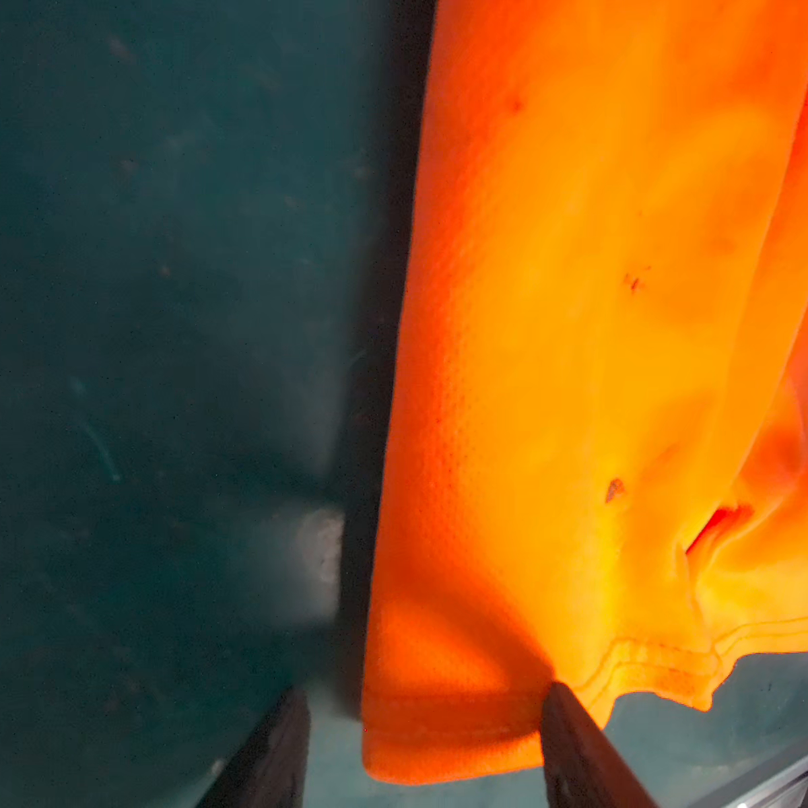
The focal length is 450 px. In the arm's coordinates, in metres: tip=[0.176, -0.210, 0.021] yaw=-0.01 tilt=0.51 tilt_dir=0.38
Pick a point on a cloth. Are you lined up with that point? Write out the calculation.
Cloth: pixel (708, 183)
Going straight down, the gripper lands at: (422, 683)
Error right in the image ≈ 0.062 m
Error up in the image ≈ 0.094 m
Image right, in the arm's axes = (cos(yaw), sin(yaw)) = (cos(-0.01), sin(-0.01)) = (1.000, -0.010)
Image up, in the arm's axes = (-sin(yaw), cos(yaw)) = (0.010, 1.000)
Move = error right × image right + error up × image up = 0.062 × (1.000, -0.010) + 0.094 × (0.010, 1.000) = (0.063, 0.093) m
Target = tip + move = (0.176, -0.210) + (0.063, 0.093) = (0.239, -0.117) m
Length of the move = √(0.063² + 0.093²) = 0.112 m
Lined up (within 0.02 m)? 0.112 ≥ 0.02, so no
